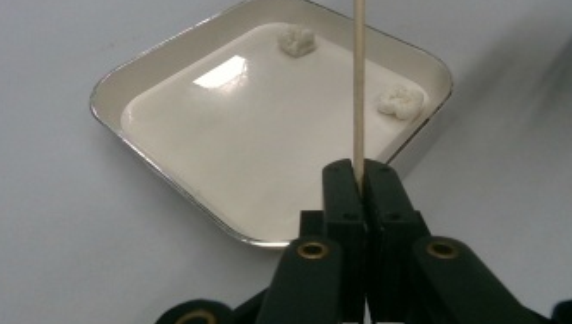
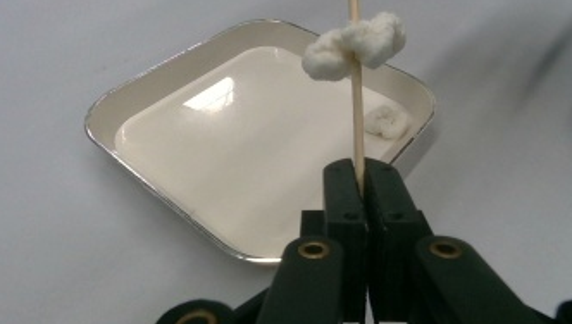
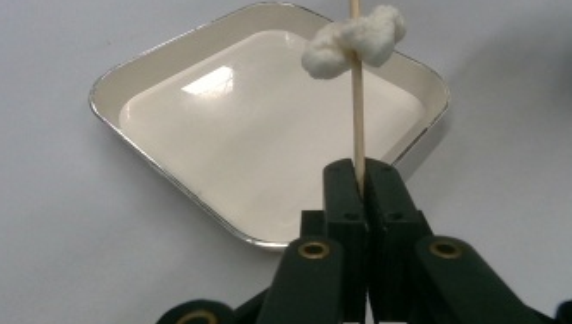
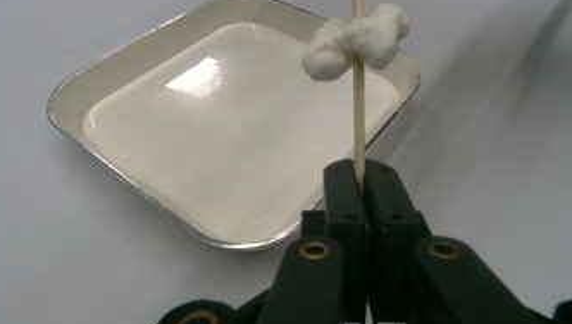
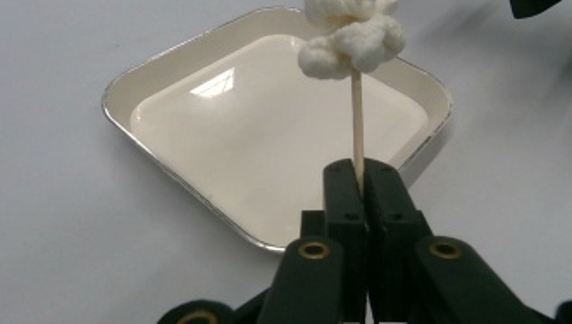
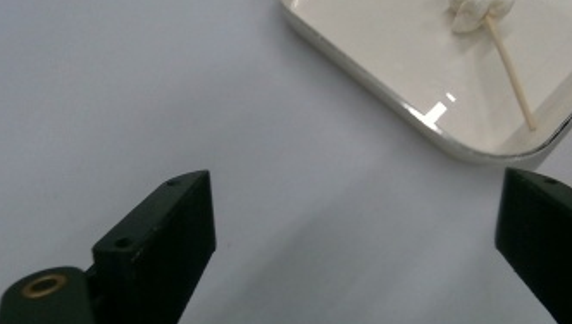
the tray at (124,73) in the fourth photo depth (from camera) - 8.7 inches.
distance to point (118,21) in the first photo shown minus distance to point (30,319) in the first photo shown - 5.2 inches.
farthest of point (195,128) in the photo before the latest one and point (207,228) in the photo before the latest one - Point (195,128) in the photo before the latest one.
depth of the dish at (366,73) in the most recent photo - 6.2 inches.
